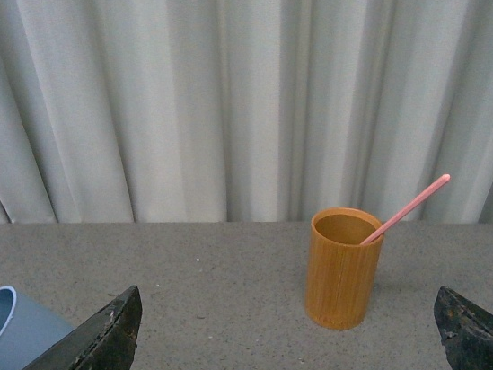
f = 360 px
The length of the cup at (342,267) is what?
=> 14.6 centimeters.
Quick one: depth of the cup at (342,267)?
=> 38.6 centimeters.
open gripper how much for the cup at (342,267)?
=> 7.4 centimeters.
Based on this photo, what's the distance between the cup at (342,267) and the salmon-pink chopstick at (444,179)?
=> 13.3 centimeters.
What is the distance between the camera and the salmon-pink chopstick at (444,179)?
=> 32.3 centimeters.
